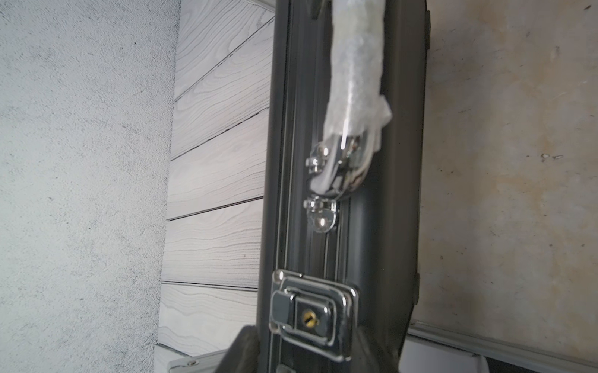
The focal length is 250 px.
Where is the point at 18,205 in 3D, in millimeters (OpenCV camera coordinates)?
(-487, 31, 428)

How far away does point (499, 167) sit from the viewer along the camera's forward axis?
0.206 metres

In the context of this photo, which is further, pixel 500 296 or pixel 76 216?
pixel 76 216

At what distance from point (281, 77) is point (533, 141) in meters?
0.197

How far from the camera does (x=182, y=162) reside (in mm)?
550

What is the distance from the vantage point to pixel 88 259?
46.9 centimetres

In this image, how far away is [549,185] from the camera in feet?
0.586

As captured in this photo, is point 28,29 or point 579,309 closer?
point 579,309

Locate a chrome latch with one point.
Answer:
[313,315]

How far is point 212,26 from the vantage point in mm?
571

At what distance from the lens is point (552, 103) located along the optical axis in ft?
0.598

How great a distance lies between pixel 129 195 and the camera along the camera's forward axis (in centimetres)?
51.3

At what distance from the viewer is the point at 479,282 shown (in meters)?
0.209

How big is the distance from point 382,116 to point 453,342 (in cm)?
20.9

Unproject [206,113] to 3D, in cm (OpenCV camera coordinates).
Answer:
(-20.9, -15.3, 56.4)

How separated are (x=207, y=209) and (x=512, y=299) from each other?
517mm

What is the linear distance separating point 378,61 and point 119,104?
0.594m

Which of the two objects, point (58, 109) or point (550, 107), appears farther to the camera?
point (58, 109)
